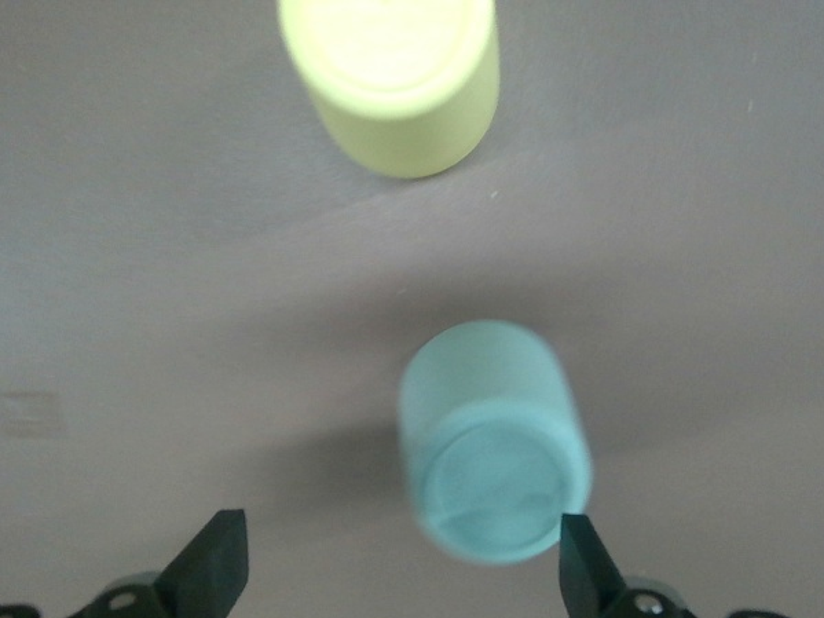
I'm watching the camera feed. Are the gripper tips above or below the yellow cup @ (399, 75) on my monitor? below
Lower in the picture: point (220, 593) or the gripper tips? point (220, 593)
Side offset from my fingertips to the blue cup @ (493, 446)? right by 26 mm
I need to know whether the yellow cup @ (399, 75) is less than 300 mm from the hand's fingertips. yes
